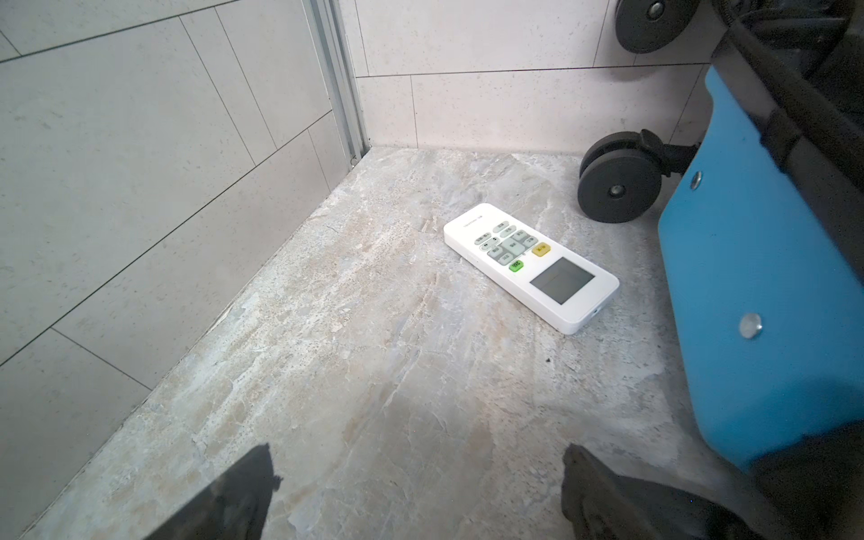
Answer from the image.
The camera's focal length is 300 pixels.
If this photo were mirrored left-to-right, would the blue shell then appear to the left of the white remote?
Yes
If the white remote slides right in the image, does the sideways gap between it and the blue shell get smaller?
Yes
